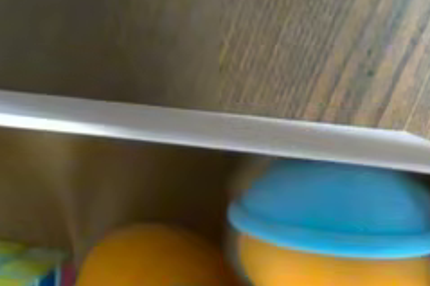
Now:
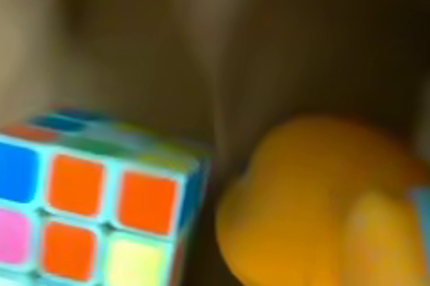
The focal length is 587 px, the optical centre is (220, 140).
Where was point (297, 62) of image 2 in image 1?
[132, 177]
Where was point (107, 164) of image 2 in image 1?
out of view
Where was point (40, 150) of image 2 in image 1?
out of view
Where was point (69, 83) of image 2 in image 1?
out of view
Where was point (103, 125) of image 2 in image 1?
out of view
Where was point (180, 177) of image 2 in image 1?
out of view
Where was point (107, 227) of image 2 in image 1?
out of view
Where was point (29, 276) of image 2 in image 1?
out of view
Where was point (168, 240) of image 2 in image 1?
out of view
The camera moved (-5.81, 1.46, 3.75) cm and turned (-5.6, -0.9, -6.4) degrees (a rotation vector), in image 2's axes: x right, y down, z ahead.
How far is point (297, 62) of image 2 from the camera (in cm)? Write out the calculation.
Same point in image 1: (132, 177)
Lens distortion: small
Without the rotation = (132, 177) rotated by (5.6, 0.9, 6.4) degrees = (141, 110)
Shift in x = 141 − 297 = -156 px
Pixels from centre = 141 − 220 = -79 px
Depth = (focal length × move right − pixels from centre × move ahead) / shift = (587 × (-5.81) − (-79) × 3.75) / (-156) = (-3410.47 − (-296.25)) / (-156) = -3114.22 / (-156) = 20.0 cm
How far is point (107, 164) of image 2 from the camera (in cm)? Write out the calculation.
Same point in image 1: out of view, so can't triangulate
Estimated depth ≈ 15.4 cm
